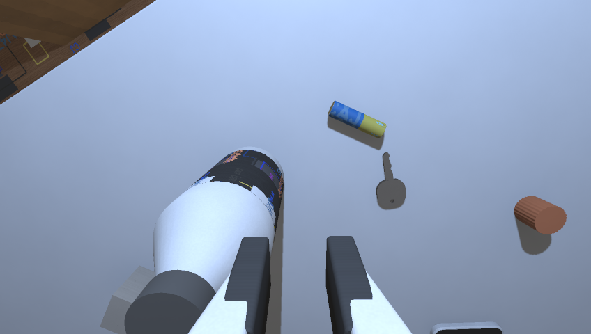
Query: What side-to-side motion aligns the claw with the battery? Measure in cm. Return JSON. Count right as positive.
Result: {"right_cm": 5.2}
Query: My fingers vs the bottle: how far apart, left to right? Measure in cm. Return JSON. Count right as positive.
Result: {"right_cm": -4.0}
Query: Tell me how much farther the gripper must advance to line up with the bottle. Measure in cm. Return JSON.
Result: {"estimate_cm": 2.8}
Query: Which way is the cap from the fingertips, left or right, and how far? Measure in cm. Return JSON. Positive means right.
Result: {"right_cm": 21.4}
Query: How far apart sideways are the gripper tips and the spot at pixel (x=240, y=195), and in what direction? Measure in cm. Return JSON. Use signs: + is right.
Result: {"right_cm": -3.0}
Query: How far to go forward till I'm level with the battery? Measure in cm. Return JSON.
Result: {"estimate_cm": 16.1}
Query: what is distance of the cap to the camera
Measure in cm. Return JSON.
Result: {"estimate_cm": 25.1}
